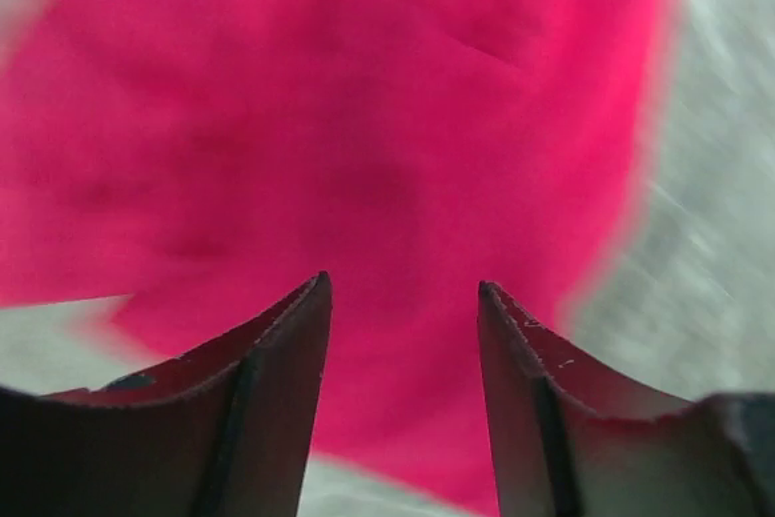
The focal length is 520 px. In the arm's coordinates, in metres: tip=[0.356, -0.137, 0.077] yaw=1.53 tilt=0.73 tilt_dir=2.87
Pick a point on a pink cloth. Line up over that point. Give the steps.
Pink cloth: pixel (333, 107)
Going straight down, the gripper lands at: (380, 247)
Gap right in the image ≈ -0.018 m
Gap up in the image ≈ 0.054 m
Image right, in the arm's axes = (cos(yaw), sin(yaw)) = (cos(1.53), sin(1.53)) = (0.041, 0.999)
Image up, in the arm's axes = (-sin(yaw), cos(yaw)) = (-0.999, 0.041)
Move = gap right * image right + gap up * image up = -0.018 * (0.041, 0.999) + 0.054 * (-0.999, 0.041) = (-0.055, -0.016) m
Goal = tip + move = (0.356, -0.137) + (-0.055, -0.016) = (0.301, -0.153) m
Length of the move = sqrt((-0.055)^2 + (-0.016)^2) = 0.057 m
Lined up before moving (within 0.02 m)? 0.057 >= 0.02, so no
